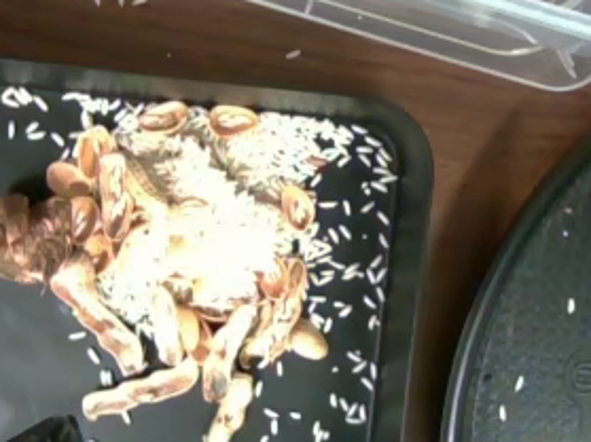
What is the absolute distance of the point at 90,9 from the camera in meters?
0.276

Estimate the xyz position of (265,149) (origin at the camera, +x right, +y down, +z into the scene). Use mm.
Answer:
(-10, -28, 272)

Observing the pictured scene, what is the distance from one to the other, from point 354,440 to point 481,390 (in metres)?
0.057

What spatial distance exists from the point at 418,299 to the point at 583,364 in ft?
0.263

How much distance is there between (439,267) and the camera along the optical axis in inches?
10.87

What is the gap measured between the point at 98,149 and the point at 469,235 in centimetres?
14.9

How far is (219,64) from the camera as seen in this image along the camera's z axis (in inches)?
10.77

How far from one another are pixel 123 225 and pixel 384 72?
0.116 metres

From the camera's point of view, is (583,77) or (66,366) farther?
(66,366)

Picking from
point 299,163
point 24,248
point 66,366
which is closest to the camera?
point 24,248

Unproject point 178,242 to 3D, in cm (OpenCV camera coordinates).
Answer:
(-4.3, 0.8, 27.0)

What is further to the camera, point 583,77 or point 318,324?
point 318,324

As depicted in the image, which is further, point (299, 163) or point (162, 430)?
point (162, 430)

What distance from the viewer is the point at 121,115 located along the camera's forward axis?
276 mm

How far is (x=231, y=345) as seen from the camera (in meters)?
0.276

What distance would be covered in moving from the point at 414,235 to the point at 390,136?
40mm

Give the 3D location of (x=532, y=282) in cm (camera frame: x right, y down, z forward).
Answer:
(9.7, 2.5, 27.0)

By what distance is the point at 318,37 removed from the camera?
268mm

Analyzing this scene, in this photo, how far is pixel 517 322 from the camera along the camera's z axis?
27.4cm

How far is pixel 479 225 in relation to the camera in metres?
0.273

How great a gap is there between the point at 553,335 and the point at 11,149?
227mm

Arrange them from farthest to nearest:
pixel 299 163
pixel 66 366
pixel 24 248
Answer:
1. pixel 66 366
2. pixel 299 163
3. pixel 24 248

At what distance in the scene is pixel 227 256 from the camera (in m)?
0.270
